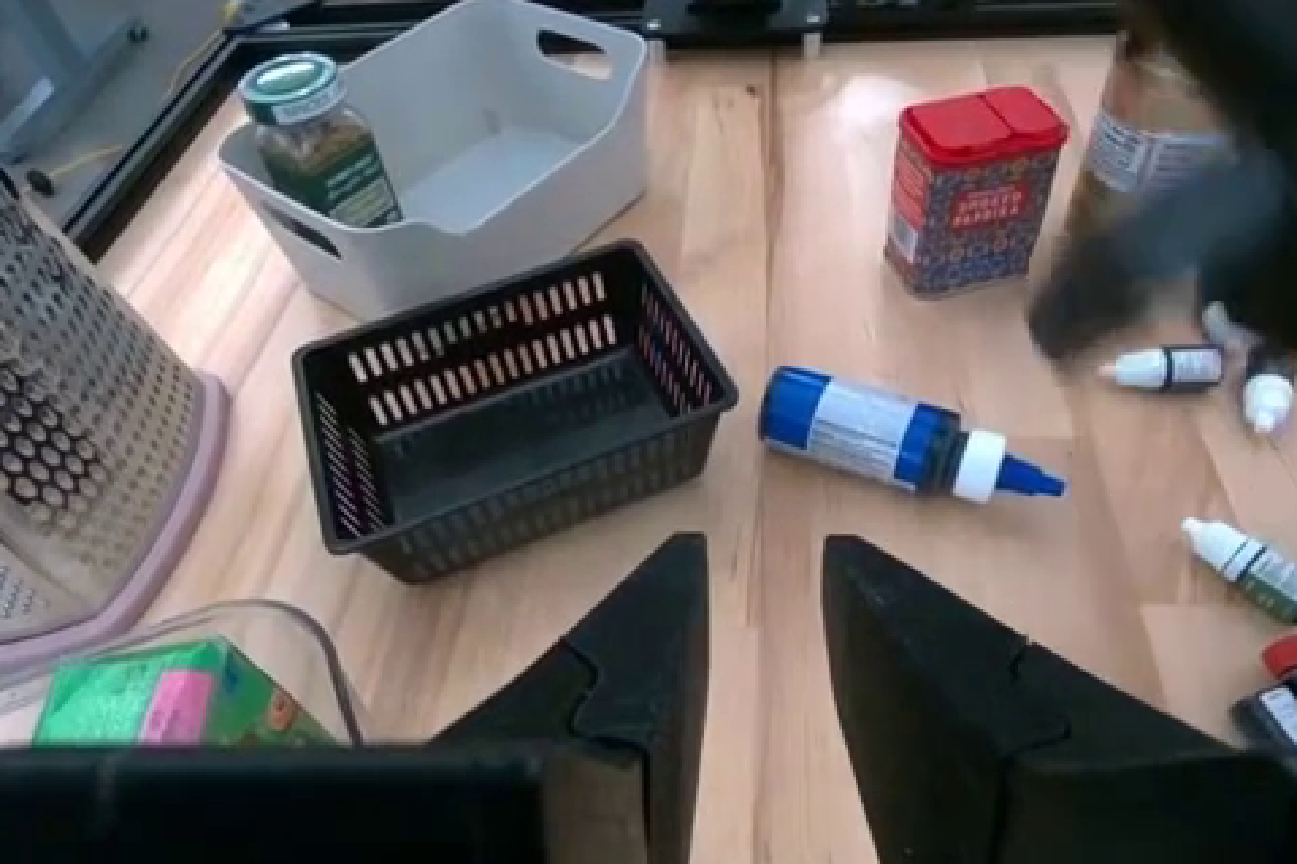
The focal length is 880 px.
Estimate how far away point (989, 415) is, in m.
0.384
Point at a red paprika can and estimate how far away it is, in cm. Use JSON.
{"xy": [978, 182], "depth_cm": 39.1}
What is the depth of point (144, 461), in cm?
36.2
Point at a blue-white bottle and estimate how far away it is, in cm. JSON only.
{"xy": [886, 434], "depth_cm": 34.2}
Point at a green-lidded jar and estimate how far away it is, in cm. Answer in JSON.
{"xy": [318, 134], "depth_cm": 41.1}
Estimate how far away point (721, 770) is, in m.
0.293
